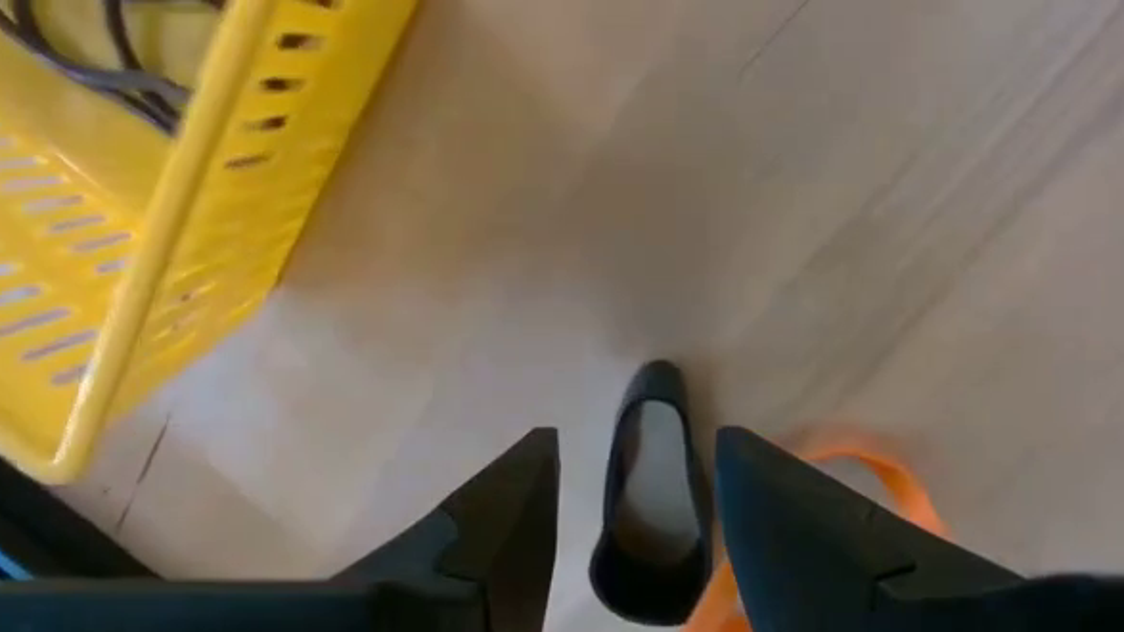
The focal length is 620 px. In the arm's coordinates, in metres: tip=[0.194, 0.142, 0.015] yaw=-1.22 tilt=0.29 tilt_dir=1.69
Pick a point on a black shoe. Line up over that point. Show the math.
Black shoe: pixel (650, 571)
Going straight down, the gripper lands at: (655, 435)
Offset right in the image ≈ 0.000 m
Offset up in the image ≈ -0.028 m
Image right, in the arm's axes = (cos(yaw), sin(yaw)) = (cos(-1.22), sin(-1.22)) = (0.344, -0.939)
Image up, in the arm's axes = (-sin(yaw), cos(yaw)) = (0.939, 0.344)
Move = offset right * image right + offset up * image up = 0.000 * (0.344, -0.939) + (-0.028) * (0.939, 0.344) = (-0.026, -0.010) m
New position = tip + move = (0.194, 0.142) + (-0.026, -0.010) = (0.168, 0.132) m
Length of the move = sqrt((-0.026)^2 + (-0.010)^2) = 0.028 m
Lined up before moving (within 0.02 m)? 0.028 >= 0.02, so no
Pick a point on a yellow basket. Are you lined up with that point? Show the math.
Yellow basket: pixel (75, 238)
Going straight down, the gripper lands at: (655, 435)
Offset right in the image ≈ -0.129 m
Offset up in the image ≈ 0.034 m
Image right, in the arm's axes = (cos(yaw), sin(yaw)) = (cos(-1.22), sin(-1.22)) = (0.344, -0.939)
Image up, in the arm's axes = (-sin(yaw), cos(yaw)) = (0.939, 0.344)
Move = offset right * image right + offset up * image up = -0.129 * (0.344, -0.939) + 0.034 * (0.939, 0.344) = (-0.012, 0.133) m
New position = tip + move = (0.194, 0.142) + (-0.012, 0.133) = (0.182, 0.275) m
Length of the move = sqrt((-0.012)^2 + 0.133^2) = 0.134 m
Lined up (within 0.02 m)? 0.134 >= 0.02, so no
